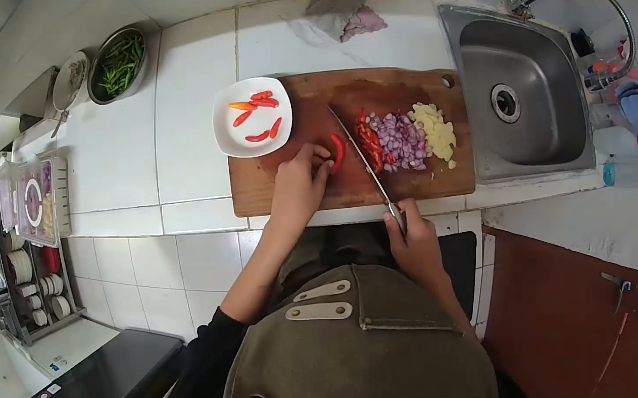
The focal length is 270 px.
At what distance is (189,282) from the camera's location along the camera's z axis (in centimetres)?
138.9

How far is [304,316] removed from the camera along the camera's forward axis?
9.25 inches

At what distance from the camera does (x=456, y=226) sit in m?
1.340

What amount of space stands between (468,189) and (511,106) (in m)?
0.400

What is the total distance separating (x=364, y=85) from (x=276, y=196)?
0.752 ft

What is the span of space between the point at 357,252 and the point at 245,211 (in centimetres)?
19.2

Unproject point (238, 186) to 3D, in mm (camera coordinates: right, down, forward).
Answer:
(-130, -19, 421)

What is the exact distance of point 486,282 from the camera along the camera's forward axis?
4.456 ft

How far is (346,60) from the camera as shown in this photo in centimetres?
43.2

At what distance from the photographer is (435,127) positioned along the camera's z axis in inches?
15.24

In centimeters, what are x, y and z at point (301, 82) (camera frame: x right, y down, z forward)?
(-2.7, -19.0, 40.6)

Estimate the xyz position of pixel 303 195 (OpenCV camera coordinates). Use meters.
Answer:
(-0.020, -0.005, 0.343)

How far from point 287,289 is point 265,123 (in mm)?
262

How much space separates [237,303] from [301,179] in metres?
0.192

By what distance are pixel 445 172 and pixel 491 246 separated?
50.06 inches

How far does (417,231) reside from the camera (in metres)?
0.340

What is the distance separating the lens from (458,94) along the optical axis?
407 mm

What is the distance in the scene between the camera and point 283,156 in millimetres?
418
